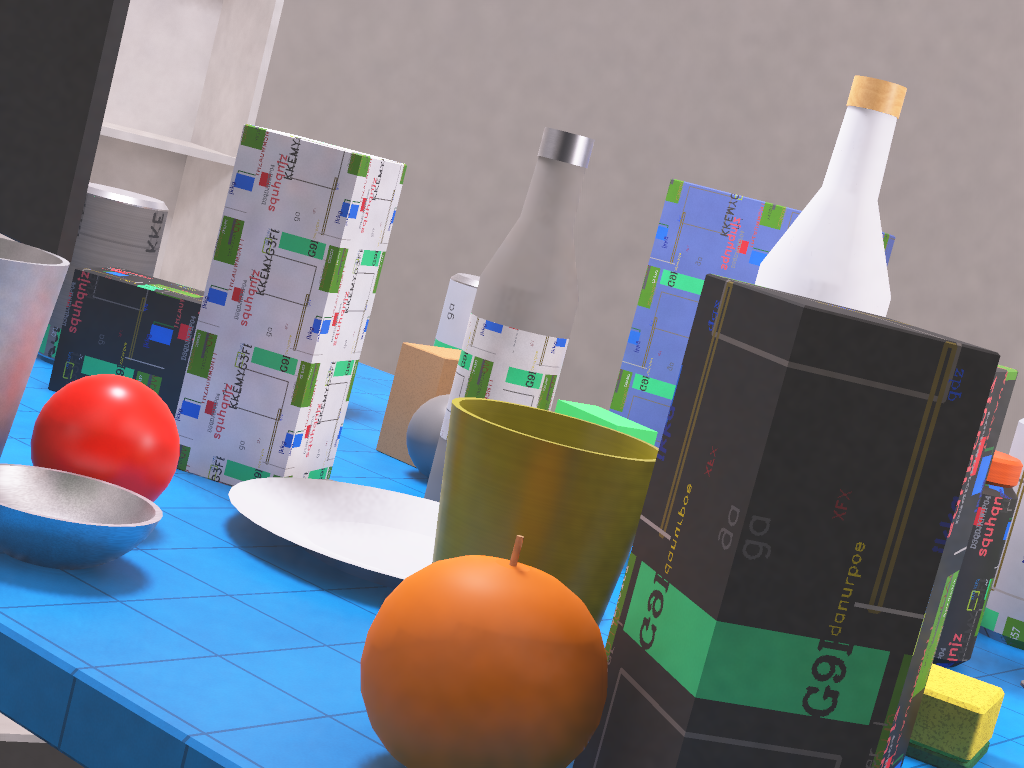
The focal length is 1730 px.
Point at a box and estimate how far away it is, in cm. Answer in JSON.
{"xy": [285, 308], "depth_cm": 92.0}
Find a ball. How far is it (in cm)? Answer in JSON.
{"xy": [109, 434], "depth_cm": 76.4}
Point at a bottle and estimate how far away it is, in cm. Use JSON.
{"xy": [525, 295], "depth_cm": 99.3}
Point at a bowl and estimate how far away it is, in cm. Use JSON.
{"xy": [69, 503], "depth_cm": 75.2}
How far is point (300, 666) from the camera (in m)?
0.660
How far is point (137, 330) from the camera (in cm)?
105.6
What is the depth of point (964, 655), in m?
0.943
